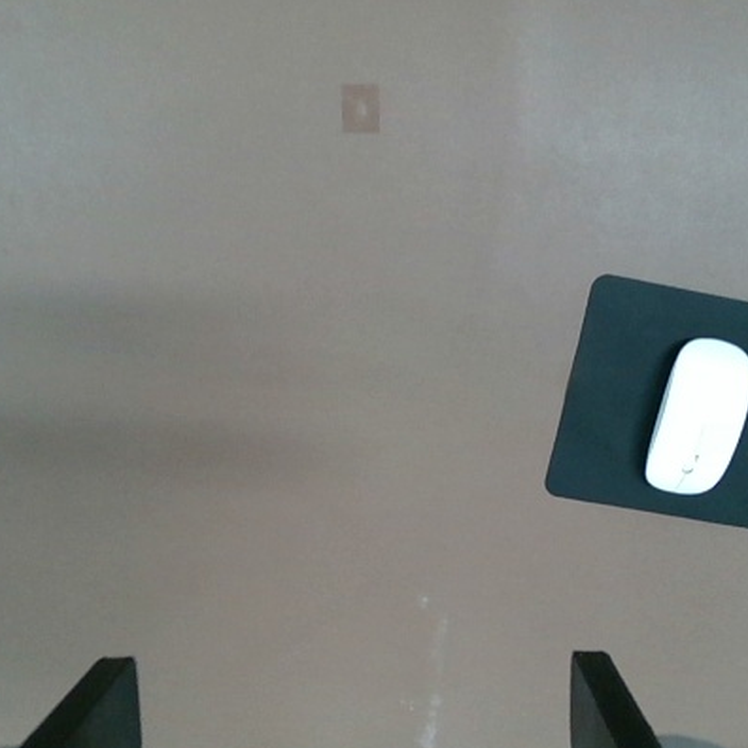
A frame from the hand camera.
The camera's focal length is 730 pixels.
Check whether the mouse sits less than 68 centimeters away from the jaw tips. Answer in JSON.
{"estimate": true}

